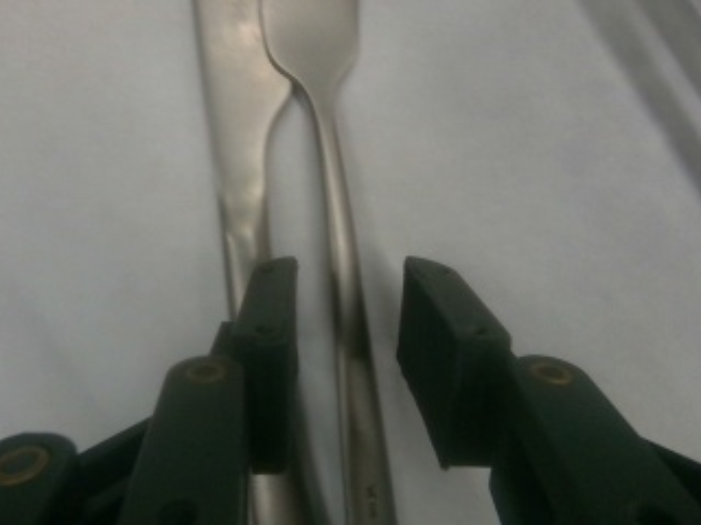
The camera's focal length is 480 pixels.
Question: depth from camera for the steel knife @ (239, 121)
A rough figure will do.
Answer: In camera coordinates, the steel knife @ (239, 121) has a depth of 11 cm.

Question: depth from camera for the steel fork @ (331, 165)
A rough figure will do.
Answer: In camera coordinates, the steel fork @ (331, 165) has a depth of 12 cm.

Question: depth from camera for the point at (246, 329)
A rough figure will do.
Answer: In camera coordinates, the point at (246, 329) has a depth of 7 cm.

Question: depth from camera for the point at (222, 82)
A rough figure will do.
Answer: In camera coordinates, the point at (222, 82) has a depth of 11 cm.

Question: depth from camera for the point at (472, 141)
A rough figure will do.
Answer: In camera coordinates, the point at (472, 141) has a depth of 12 cm.

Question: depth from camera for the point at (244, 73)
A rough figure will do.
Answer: In camera coordinates, the point at (244, 73) has a depth of 11 cm.

